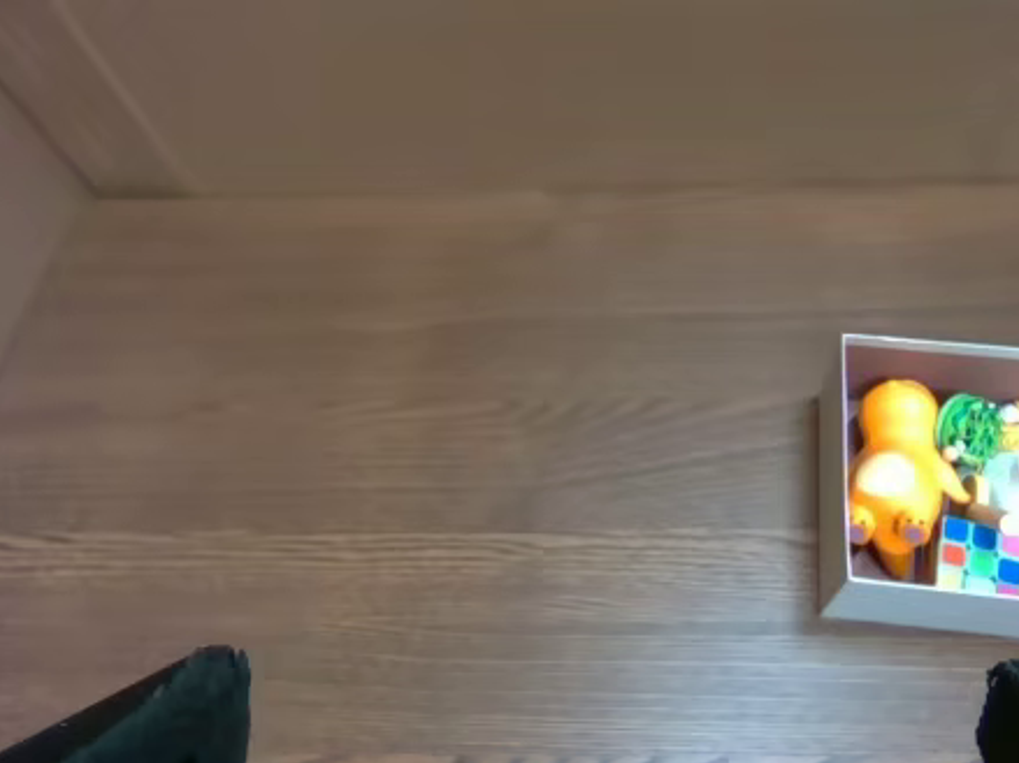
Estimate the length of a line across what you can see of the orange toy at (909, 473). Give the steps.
True size ≈ 13.8 cm
Edge pixels: (909, 381), (909, 564)
Size in the image = 564 - 381 = 183 px
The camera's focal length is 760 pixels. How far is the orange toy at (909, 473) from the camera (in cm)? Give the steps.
Distance from the camera = focal length × true size / size in the image = 760 × 13.8 / 183 = 57.3 cm
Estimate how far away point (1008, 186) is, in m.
0.761
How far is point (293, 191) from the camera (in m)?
0.782
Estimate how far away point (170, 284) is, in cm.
72.7
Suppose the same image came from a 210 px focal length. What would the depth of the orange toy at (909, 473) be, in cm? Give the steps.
Distance from the camera = focal length × true size / size in the image = 210 × 13.8 / 183 = 15.8 cm
